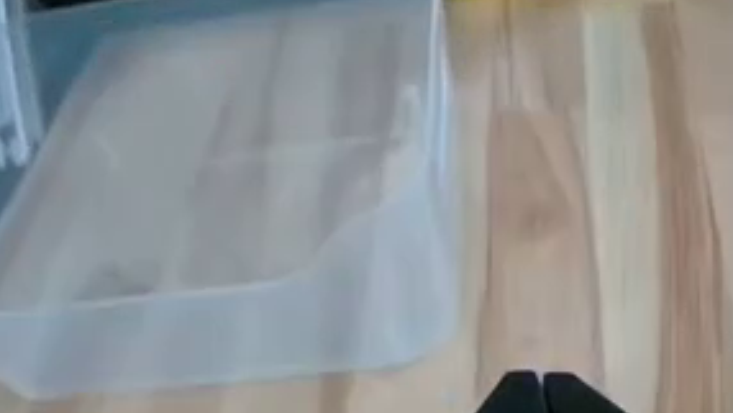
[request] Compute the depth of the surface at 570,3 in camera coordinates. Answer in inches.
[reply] 16.2 inches
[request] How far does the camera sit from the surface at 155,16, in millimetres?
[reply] 494 millimetres
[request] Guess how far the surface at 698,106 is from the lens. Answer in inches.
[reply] 13.2 inches
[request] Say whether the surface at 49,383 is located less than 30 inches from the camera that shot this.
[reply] yes
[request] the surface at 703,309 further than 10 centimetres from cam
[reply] yes
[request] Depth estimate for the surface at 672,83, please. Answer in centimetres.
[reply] 35.0 centimetres
